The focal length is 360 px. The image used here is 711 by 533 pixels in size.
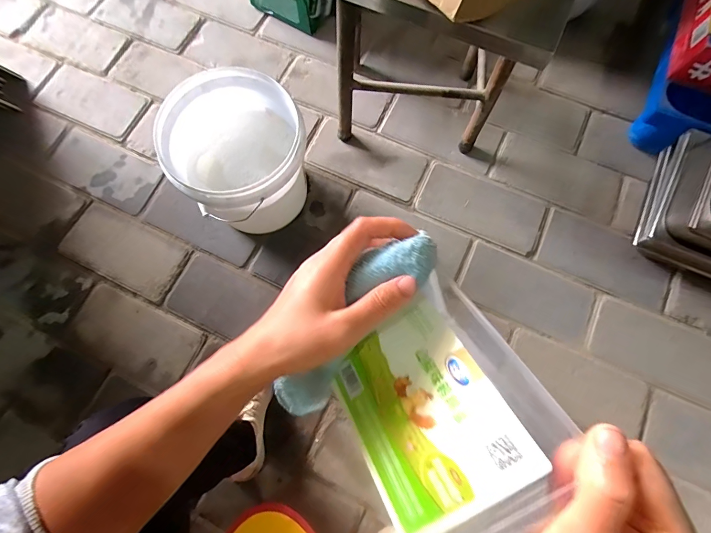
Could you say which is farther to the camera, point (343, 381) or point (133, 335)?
point (133, 335)

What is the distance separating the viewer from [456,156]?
2.978ft

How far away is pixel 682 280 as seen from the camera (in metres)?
0.805

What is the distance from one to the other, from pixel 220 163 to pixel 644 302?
0.978 m

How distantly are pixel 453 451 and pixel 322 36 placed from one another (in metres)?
1.133

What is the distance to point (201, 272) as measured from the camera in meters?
0.830

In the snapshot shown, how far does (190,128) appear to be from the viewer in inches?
28.12

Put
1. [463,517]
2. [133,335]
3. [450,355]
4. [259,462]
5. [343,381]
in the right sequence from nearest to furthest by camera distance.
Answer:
[463,517] < [450,355] < [343,381] < [259,462] < [133,335]

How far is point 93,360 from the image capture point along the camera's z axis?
0.759 metres

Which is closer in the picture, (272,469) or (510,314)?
(272,469)

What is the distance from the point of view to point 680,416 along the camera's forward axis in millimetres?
743

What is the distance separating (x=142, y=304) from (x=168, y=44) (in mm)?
764

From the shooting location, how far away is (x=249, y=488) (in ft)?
2.400

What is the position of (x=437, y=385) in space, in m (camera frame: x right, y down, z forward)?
(0.054, 0.079, 0.239)

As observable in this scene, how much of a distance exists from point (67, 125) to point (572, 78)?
1.334 m

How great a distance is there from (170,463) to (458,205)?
77.7cm

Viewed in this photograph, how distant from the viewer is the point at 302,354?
0.743 feet

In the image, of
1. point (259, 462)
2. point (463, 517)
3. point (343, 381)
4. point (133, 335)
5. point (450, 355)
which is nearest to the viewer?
point (463, 517)

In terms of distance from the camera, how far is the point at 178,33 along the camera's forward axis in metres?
1.051

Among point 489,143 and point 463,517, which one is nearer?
point 463,517

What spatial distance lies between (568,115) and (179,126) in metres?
0.928

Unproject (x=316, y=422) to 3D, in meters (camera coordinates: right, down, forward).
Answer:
(-0.080, 0.320, 0.738)

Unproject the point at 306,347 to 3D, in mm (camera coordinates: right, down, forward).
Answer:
(-31, 51, 225)
